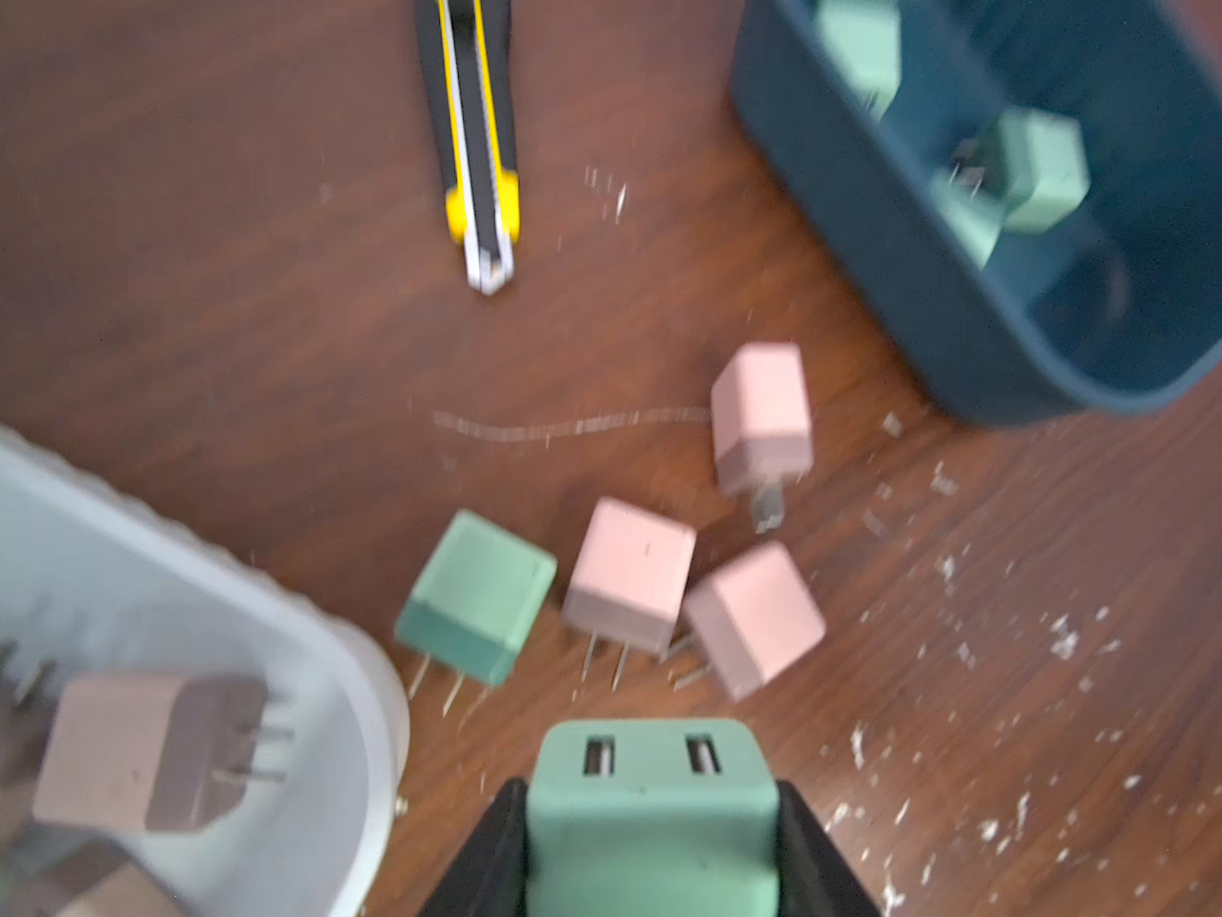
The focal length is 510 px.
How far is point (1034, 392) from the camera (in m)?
0.20
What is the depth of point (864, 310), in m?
0.25
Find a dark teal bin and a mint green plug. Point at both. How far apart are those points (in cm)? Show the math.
Dark teal bin: at (1102, 310), depth ~ 26.7 cm
Mint green plug: at (654, 835), depth ~ 7.5 cm
Difference across the image ~ 27.4 cm
Depth difference = 26.7 - 7.5 = 19.2 cm
Total distance = sqrt(difference across the image**2 + depth difference**2) = sqrt(27.4**2 + 19.2**2) = 33.5 cm
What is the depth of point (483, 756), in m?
0.19
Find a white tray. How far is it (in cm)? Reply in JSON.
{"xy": [43, 562], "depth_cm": 17.4}
